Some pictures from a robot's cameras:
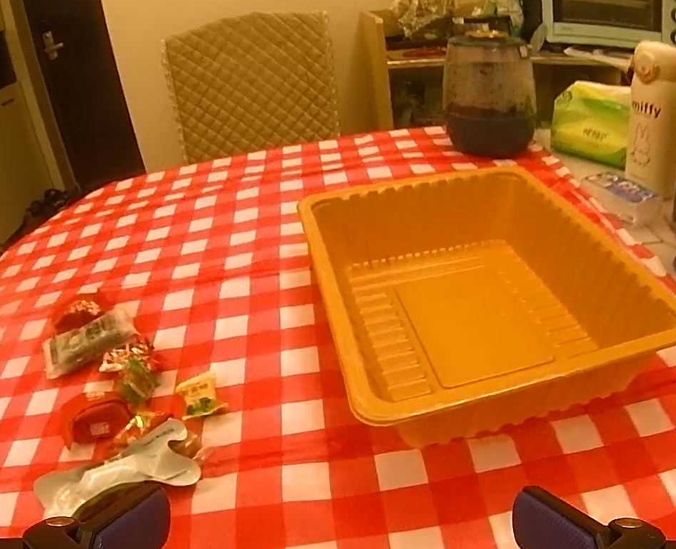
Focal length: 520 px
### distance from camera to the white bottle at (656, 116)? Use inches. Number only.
19.7

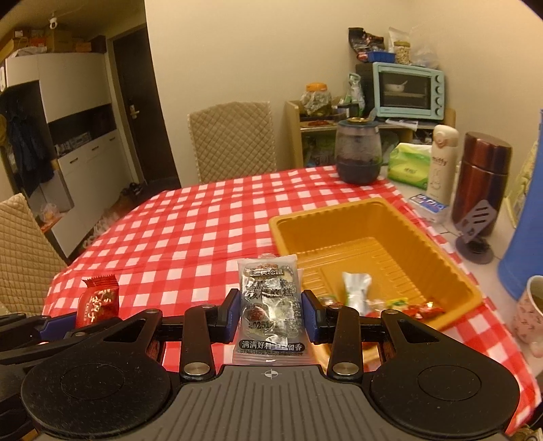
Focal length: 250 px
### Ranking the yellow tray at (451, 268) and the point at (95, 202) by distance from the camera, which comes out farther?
point at (95, 202)

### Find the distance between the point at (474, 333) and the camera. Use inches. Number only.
9.3

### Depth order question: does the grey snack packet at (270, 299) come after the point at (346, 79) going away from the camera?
no

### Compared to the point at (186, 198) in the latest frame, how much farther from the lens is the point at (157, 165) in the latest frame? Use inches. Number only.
90.7

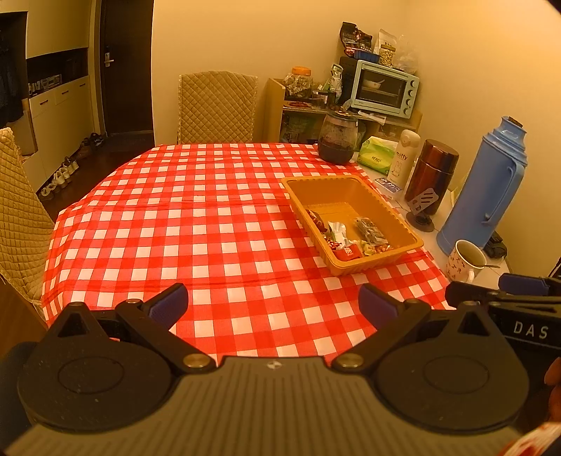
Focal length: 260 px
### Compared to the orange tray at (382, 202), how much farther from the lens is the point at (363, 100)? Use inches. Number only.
30.5

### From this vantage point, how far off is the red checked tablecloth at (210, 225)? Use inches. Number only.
20.6

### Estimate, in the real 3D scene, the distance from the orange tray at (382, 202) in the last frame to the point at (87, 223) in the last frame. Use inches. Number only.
26.1

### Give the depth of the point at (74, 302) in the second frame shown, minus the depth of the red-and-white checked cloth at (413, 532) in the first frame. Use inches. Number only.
5.0

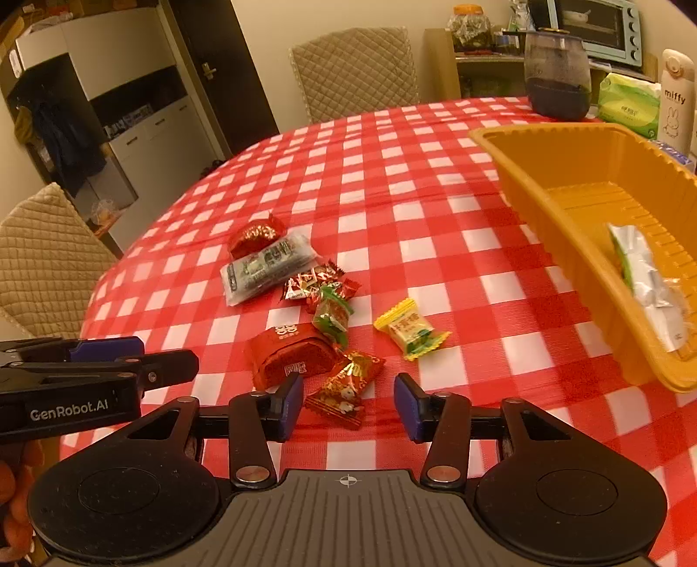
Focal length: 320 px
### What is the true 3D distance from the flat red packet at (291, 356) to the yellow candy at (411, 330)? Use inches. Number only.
2.9

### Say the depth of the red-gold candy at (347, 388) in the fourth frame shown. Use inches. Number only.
6.7

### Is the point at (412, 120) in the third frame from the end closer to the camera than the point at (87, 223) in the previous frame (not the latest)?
no

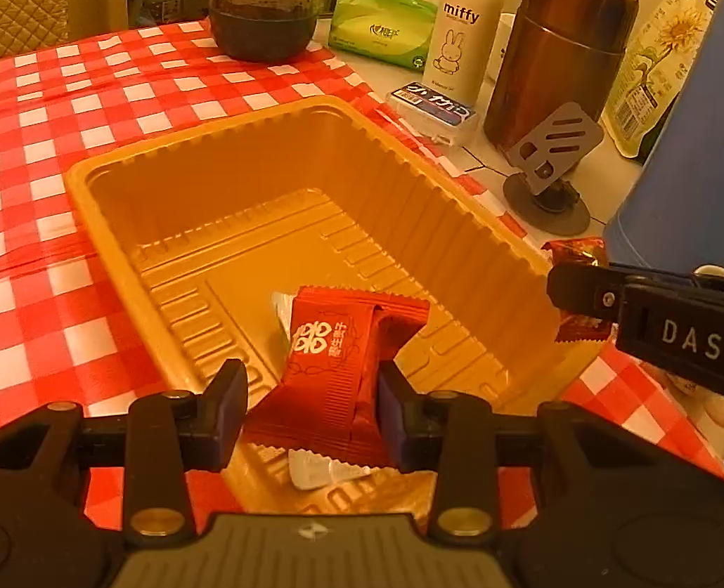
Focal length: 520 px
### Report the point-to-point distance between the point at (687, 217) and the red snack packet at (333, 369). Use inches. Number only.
13.1

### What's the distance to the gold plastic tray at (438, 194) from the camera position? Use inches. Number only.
12.9

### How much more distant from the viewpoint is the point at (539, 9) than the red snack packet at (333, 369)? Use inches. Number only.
10.1

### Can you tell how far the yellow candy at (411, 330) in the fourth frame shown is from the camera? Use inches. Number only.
7.6

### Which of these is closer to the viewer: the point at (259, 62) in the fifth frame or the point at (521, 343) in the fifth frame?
point at (521, 343) in the fifth frame

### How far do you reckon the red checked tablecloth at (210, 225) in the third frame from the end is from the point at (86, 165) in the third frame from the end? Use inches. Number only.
98.7

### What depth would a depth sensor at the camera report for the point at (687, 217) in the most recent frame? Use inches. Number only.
13.5

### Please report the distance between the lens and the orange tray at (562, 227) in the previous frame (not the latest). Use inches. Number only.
5.9

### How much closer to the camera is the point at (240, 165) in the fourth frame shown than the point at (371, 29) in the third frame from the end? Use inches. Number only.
29.8

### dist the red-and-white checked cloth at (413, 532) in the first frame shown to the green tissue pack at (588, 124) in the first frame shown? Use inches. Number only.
23.9

